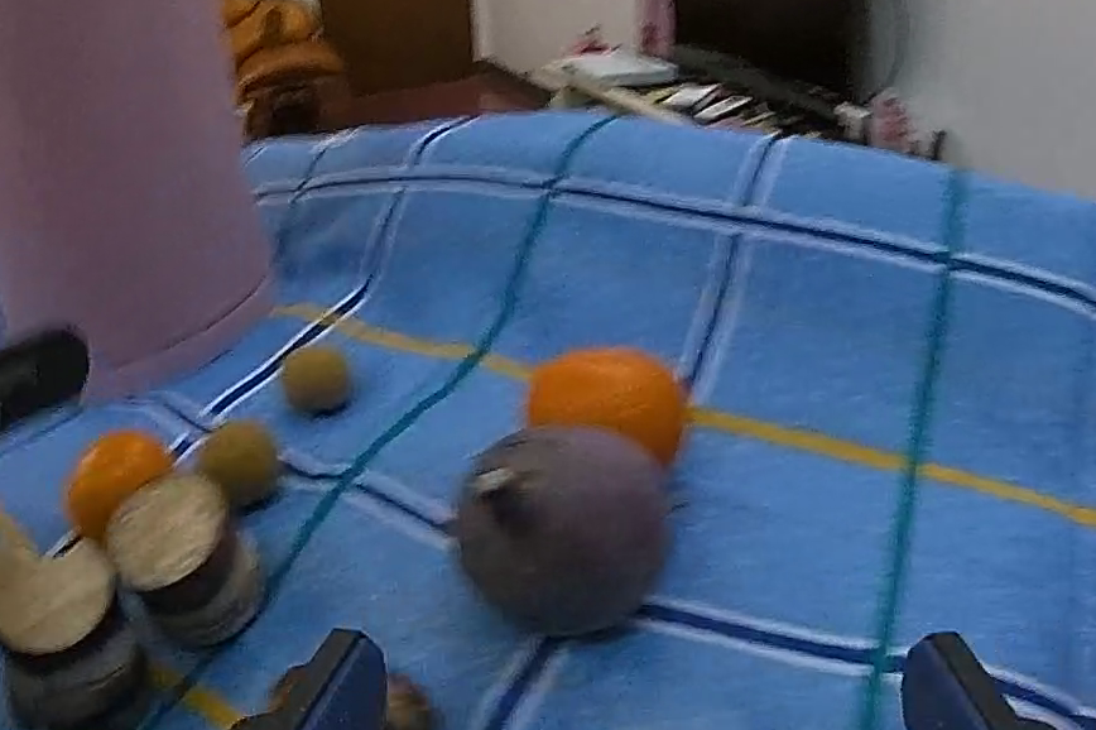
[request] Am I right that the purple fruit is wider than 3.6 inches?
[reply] No.
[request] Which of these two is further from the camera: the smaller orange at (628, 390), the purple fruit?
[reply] The smaller orange.
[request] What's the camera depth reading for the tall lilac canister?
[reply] Approx. 7.6 inches.
